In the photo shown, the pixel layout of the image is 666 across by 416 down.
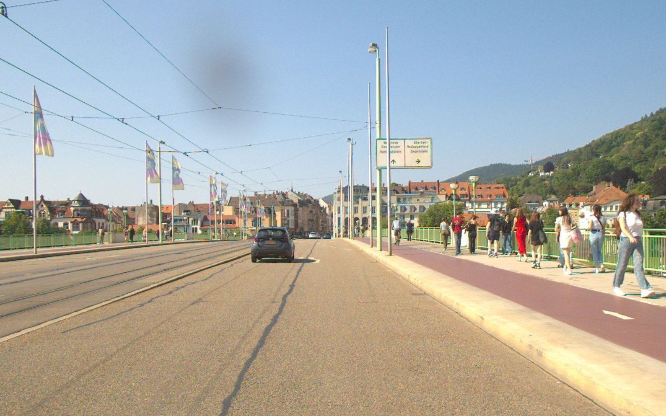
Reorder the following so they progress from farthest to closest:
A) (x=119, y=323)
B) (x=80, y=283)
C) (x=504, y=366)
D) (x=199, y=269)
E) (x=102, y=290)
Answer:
(x=199, y=269)
(x=80, y=283)
(x=102, y=290)
(x=119, y=323)
(x=504, y=366)

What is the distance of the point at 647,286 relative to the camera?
37.7 ft

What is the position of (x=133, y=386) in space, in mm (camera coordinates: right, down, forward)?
(-1851, 1570, 6282)

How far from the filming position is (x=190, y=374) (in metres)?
6.79

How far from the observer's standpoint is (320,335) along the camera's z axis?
9.11m

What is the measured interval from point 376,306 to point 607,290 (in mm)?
4188

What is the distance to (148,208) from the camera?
68.7m

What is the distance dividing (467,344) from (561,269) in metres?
9.81

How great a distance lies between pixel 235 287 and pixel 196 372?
924 cm

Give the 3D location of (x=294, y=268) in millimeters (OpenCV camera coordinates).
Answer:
(-1270, 1934, 22668)

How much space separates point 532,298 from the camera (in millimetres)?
11411

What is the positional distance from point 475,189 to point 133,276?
19.8m

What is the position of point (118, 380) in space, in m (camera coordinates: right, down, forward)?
(-2.08, 1.60, 6.60)

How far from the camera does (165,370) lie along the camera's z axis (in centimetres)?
698

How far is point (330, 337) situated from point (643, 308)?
4.60 m

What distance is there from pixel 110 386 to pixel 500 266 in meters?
14.5

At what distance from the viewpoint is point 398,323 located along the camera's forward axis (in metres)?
10.4

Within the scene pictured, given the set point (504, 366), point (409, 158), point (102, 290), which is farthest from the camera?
point (409, 158)

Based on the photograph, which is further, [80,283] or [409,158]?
[409,158]

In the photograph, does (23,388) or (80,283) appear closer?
(23,388)

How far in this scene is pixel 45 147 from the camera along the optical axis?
140 feet

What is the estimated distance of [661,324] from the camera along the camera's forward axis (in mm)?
8407

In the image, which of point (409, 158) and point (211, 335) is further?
point (409, 158)
